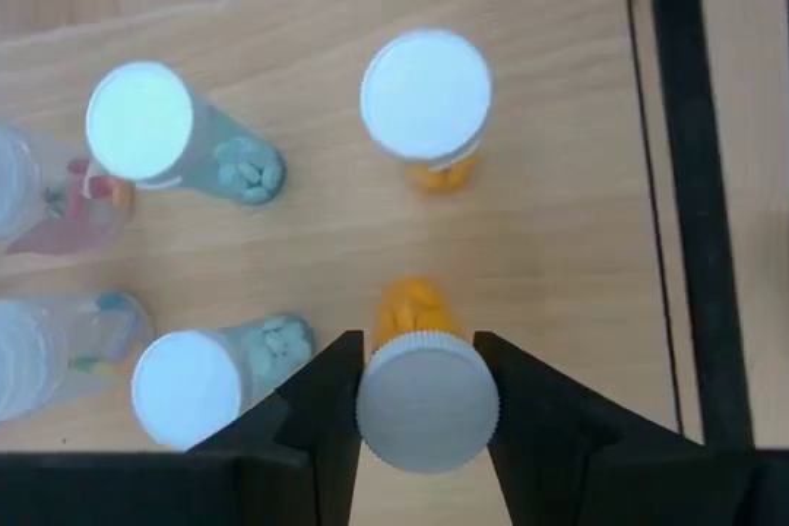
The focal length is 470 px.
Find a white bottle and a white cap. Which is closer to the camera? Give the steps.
White bottle: at (9, 352), depth ≈ 11.4 cm
White cap: at (428, 392), depth ≈ 7.8 cm
Depths: 7.8 < 11.4
Closer: white cap
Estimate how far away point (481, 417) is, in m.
0.078
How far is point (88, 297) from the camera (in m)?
0.157
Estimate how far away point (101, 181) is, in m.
0.155
